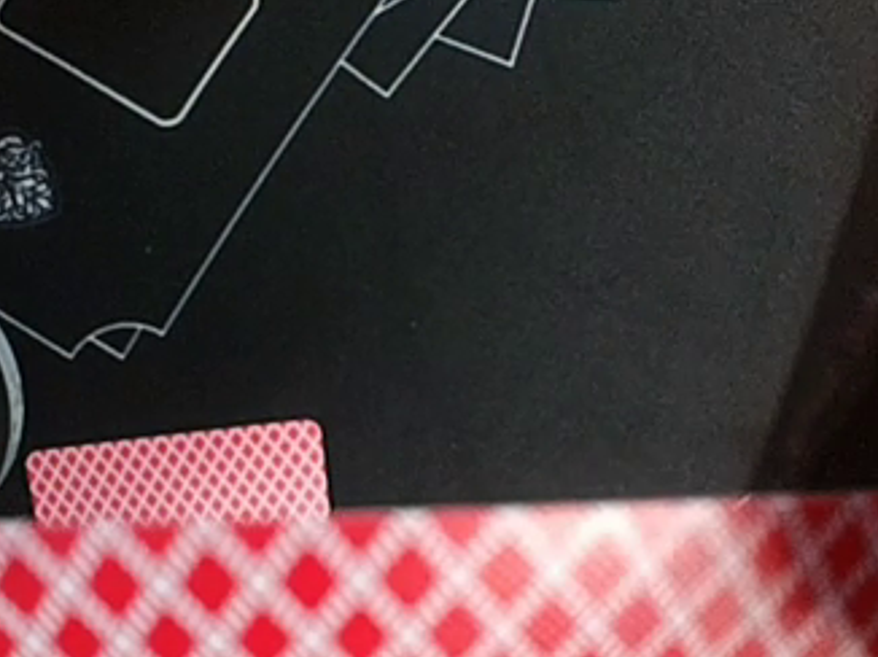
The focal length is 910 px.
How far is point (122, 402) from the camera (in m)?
0.183
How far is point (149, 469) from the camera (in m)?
0.187
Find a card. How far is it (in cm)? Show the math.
Location: (259, 472)
Endpoints: (32, 491), (325, 468)
Apparent span = sqrt((325 - 32)**2 + (491 - 468)**2) = 294 px
Physical span ~ 6.3 cm
Distance from the camera = focal length * physical span / apparent span = 910 * 6.3 / 294 = 19.5 cm
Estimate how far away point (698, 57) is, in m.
0.172
